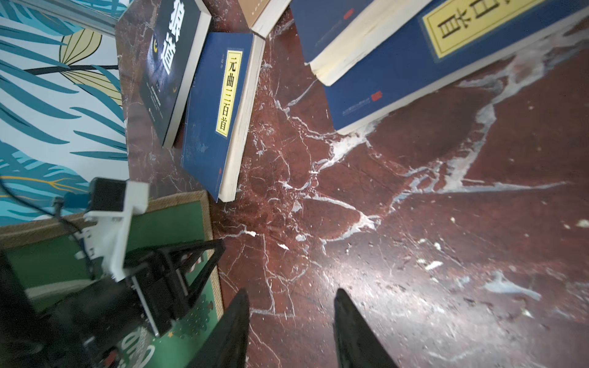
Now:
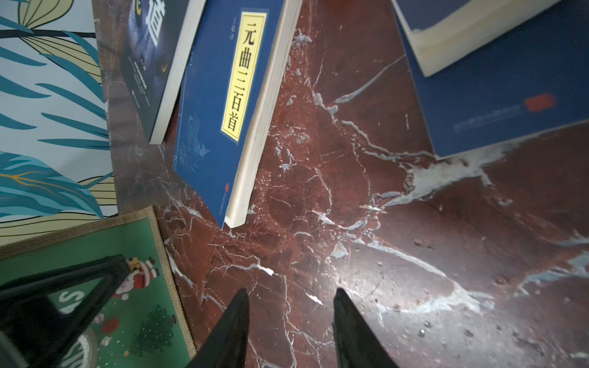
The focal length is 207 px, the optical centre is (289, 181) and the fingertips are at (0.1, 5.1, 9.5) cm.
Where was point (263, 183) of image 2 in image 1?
[246, 167]
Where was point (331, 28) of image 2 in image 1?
[282, 59]
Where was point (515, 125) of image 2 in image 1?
[368, 109]
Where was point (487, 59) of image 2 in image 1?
[354, 74]
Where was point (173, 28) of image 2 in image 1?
[181, 61]
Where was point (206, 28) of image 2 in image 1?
[204, 61]
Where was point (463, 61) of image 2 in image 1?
[344, 76]
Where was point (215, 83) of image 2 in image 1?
[211, 98]
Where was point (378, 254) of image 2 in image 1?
[318, 203]
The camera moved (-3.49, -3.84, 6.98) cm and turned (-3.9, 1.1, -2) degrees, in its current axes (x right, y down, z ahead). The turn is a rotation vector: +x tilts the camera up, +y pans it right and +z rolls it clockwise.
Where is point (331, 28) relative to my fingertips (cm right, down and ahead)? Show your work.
Match in image 1: (282, 59)
Lens distortion: small
With the camera's turn undone = (282, 59) rotated by (3.9, -1.1, 2) degrees = (282, 39)
Shift in x = 282 - 331 = -49 px
Pixels from centre = 282 - 289 = -7 px
Depth = (focal length · move right - pixels from centre · move ahead) / shift = (207 · (-3.49) - (-7) · 6.98) / (-49) = (-722.43 - (-48.86)) / (-49) = -673.57 / (-49) = 13.7 cm
Right of the camera ≈ 2.8 cm
Down from the camera ≈ -9.4 cm
From the fingertips = (right, down, depth) - fingertips = (2.8, -9.4, 13.7) - (0.1, 5.1, 9.5) = (2.7, -14.5, 4.2) cm
Between the fingers? no
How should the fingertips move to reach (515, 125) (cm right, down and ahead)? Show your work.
Match in image 1: (368, 109)
Lens distortion: small
With the camera's turn undone = (368, 109) rotated by (3.9, -1.1, 2) degrees = (368, 96)
Shift in x = 368 - 515 = -147 px
Pixels from centre = 368 - 289 = 79 px
Depth = (focal length · move right - pixels from centre · move ahead) / shift = (207 · (-3.49) - 79 · 6.98) / (-147) = (-722.43 - 551.42) / (-147) = -1273.85 / (-147) = 8.7 cm
Right of the camera ≈ 9.6 cm
Down from the camera ≈ -2.1 cm
From the fingertips = (right, down, depth) - fingertips = (9.6, -2.1, 8.7) - (0.1, 5.1, 9.5) = (9.5, -7.2, -0.8) cm
Between the fingers? no
